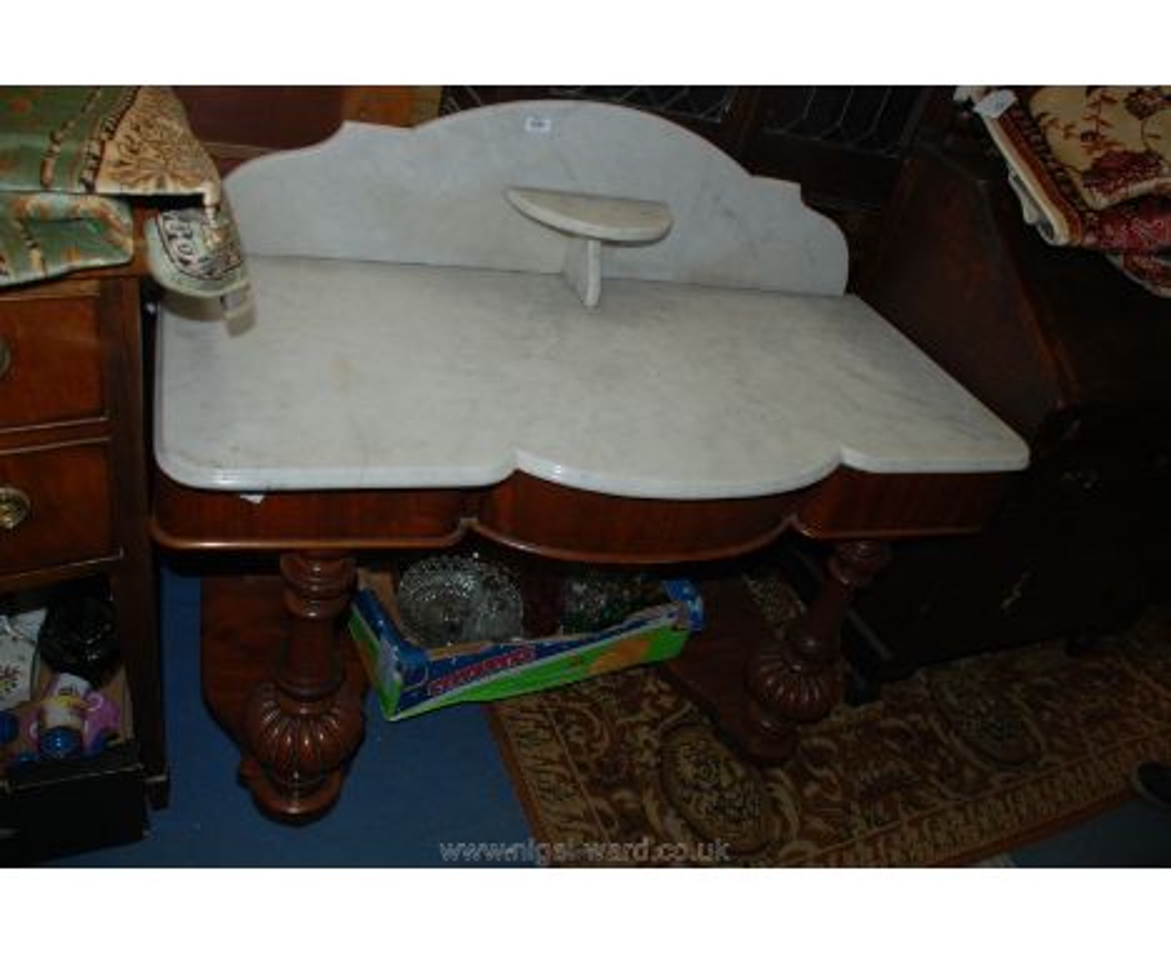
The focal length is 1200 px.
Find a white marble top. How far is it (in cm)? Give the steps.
Pixel: (554, 386)
Edge pixels: (163, 371), (1019, 439)
Apparent span = sqrt((1019 - 163)^2 + (439 - 371)^2) = 859 px
True span: about 120.4 cm
Depth = focal length * true span / apparent span = 1200 * 120.4 / 859 = 168.2 cm
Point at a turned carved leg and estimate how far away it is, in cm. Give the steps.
Pixel: (304, 696)
Edge pixels: (291, 819), (324, 551)
Apparent span = sqrt((324 - 291)^2 + (819 - 551)^2) = 270 px
True span: about 40.5 cm
Depth = focal length * true span / apparent span = 1200 * 40.5 / 270 = 180.0 cm
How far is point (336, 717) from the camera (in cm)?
181.8
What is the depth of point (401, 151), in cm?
179.6
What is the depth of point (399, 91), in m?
1.815
